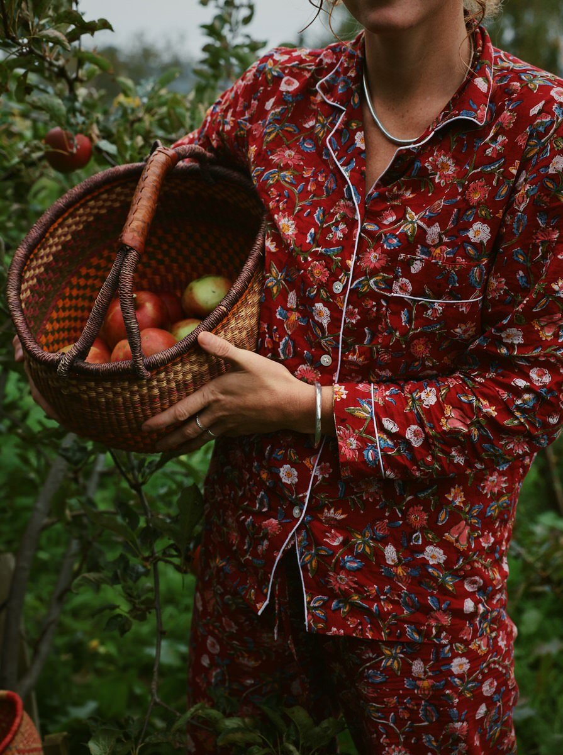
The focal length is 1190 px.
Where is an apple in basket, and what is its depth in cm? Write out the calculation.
Position in the image: (143, 314)
Edge pixels: (100, 333), (163, 303)
Span in pixels = √((163 − 100)² + (333 − 303)²) = 70 px
True span ≈ 7.7 cm
Distance = focal length × true span ÷ span in pixels = 1190 × 7.7 ÷ 70 = 130.9 cm
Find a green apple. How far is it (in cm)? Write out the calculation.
Position in the image: (204, 295)
Edge pixels: (184, 310), (227, 278)
Span in pixels = √((227 − 184)² + (310 − 278)²) = 54 px
True span ≈ 5.9 cm
Distance = focal length × true span ÷ span in pixels = 1190 × 5.9 ÷ 54 = 130.0 cm
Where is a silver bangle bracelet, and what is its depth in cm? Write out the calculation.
Position in the image: (317, 414)
Edge pixels: (317, 448), (318, 382)
Span in pixels = √((318 − 317)² + (448 − 382)²) = 66 px
True span ≈ 6.4 cm
Distance = focal length × true span ÷ span in pixels = 1190 × 6.4 ÷ 66 = 115.4 cm
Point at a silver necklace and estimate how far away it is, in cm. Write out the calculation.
Position in the image: (375, 114)
Edge pixels: (376, 122), (472, 40)
Span in pixels = √((472 − 376)² + (122 − 40)²) = 126 px
True span ≈ 12.7 cm
Distance = focal length × true span ÷ span in pixels = 1190 × 12.7 ÷ 126 = 119.9 cm
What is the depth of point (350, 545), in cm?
120.5
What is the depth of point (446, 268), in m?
1.151
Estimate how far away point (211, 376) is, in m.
1.183
